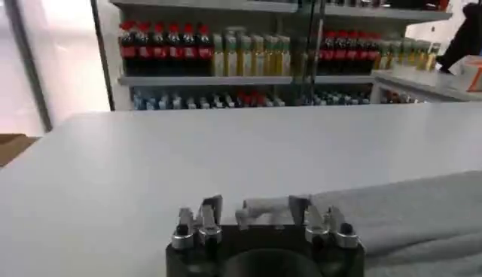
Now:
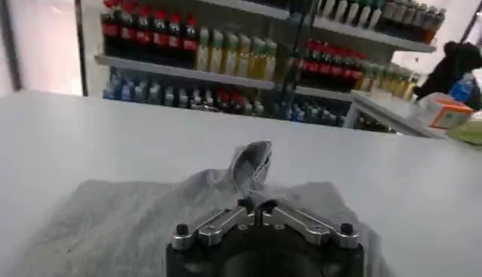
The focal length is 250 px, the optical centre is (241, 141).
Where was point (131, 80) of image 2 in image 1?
[152, 97]
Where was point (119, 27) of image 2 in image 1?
[136, 47]
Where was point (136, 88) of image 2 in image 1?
[160, 103]
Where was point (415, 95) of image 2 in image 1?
[438, 65]
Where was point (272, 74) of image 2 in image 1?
[288, 68]
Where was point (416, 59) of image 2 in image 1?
[433, 29]
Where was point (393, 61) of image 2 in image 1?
[407, 36]
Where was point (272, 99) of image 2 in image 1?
[291, 94]
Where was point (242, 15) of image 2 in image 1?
[248, 16]
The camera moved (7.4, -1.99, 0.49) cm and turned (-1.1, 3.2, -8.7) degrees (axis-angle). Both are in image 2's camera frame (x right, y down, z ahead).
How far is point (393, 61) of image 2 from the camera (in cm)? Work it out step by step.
In image 1: (407, 36)
Lens distortion: small
Without the rotation = (407, 36) rotated by (1.1, -3.2, 8.7) degrees = (402, 59)
Parallax in x = 402 - 393 = 9 px, too small to triangulate
Depth ≈ 181.1 cm
